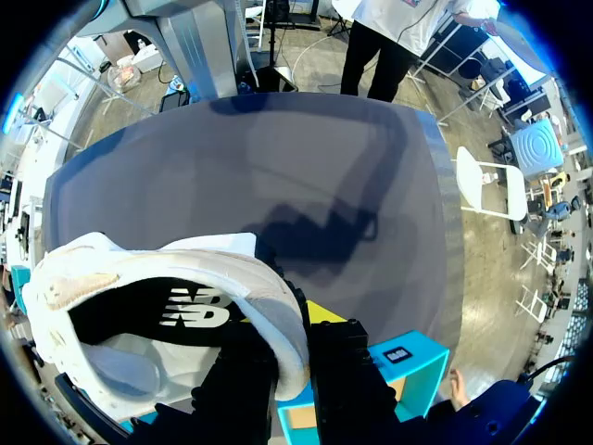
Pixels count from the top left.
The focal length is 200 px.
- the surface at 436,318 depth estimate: 41.1 cm
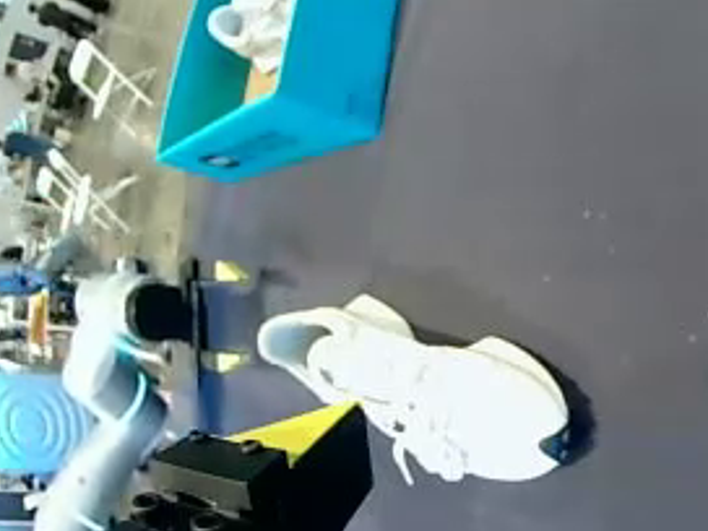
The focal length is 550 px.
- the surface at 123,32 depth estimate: 568.6 cm
